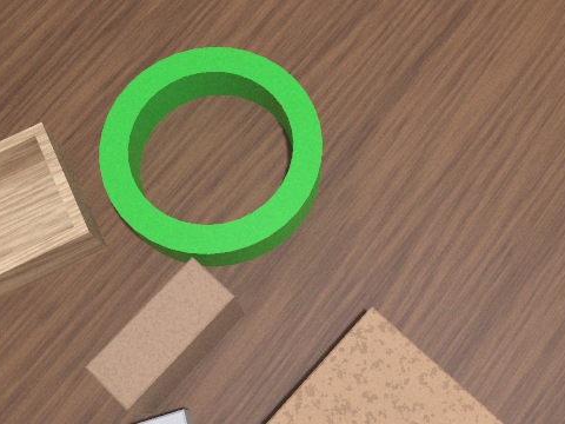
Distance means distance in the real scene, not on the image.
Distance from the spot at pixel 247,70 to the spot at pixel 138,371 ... 15 centimeters
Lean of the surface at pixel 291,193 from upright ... 90°
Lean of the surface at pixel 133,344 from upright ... 90°
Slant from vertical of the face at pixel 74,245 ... 1°
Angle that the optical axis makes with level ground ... 72°
